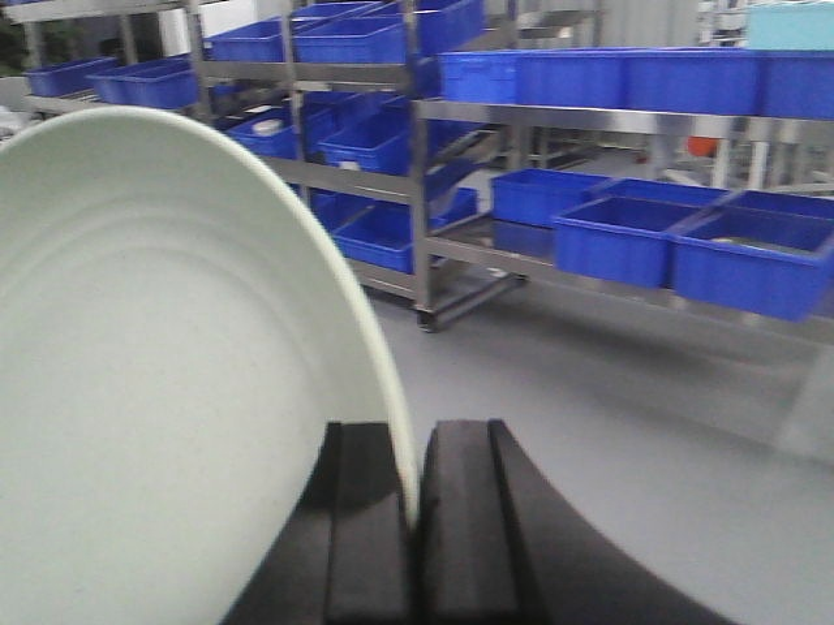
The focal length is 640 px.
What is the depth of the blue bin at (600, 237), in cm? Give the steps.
Physical span ≈ 33.0 cm
Edges: (555, 231), (671, 247)
Span in the image = √((671 − 555)² + (247 − 231)²) = 117 px
Distance = focal length × physical span ÷ span in the image = 640 × 33.0 ÷ 117 = 180.5 cm
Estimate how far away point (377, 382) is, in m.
0.13
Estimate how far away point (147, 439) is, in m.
0.18
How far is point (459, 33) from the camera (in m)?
2.34
